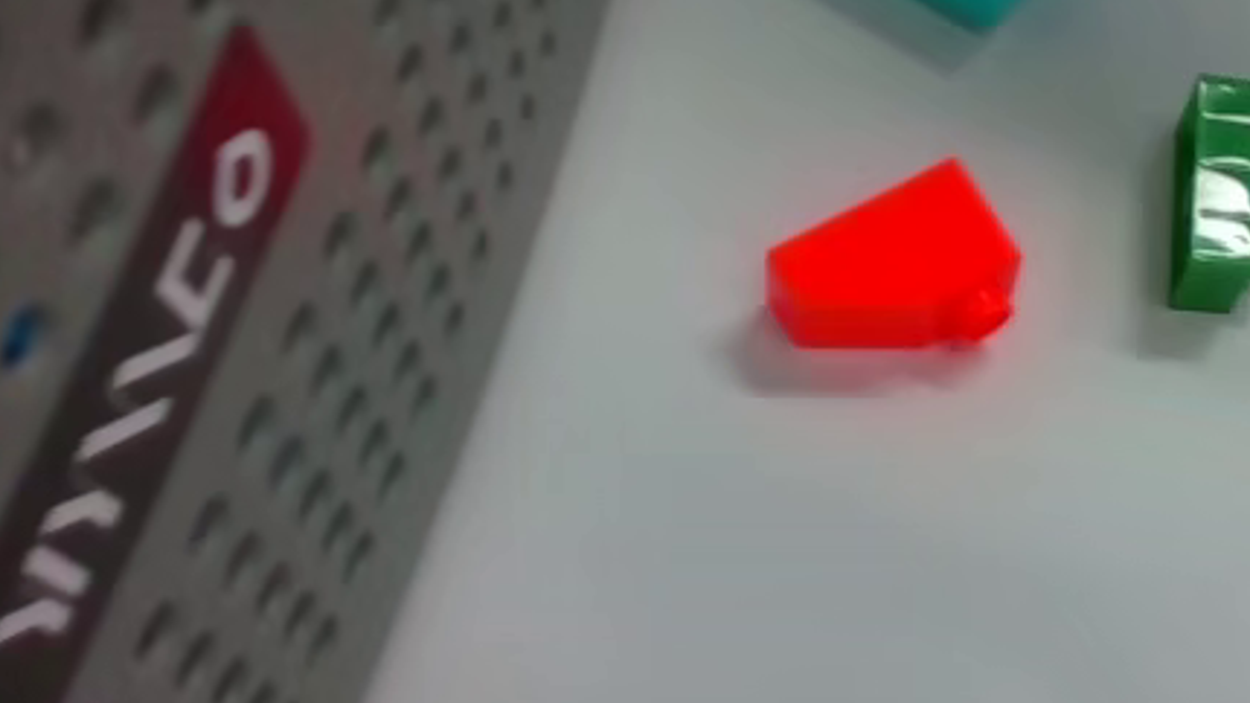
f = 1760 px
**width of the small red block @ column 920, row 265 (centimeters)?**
Best guess: 2.2 centimeters.

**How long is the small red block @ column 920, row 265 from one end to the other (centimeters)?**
Probably 3.3 centimeters.

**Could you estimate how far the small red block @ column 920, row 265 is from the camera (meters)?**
Depth: 0.246 meters.

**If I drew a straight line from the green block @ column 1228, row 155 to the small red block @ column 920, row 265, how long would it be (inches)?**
They're about 1.9 inches apart.

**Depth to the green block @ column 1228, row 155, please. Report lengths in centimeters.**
Depth: 25.4 centimeters.

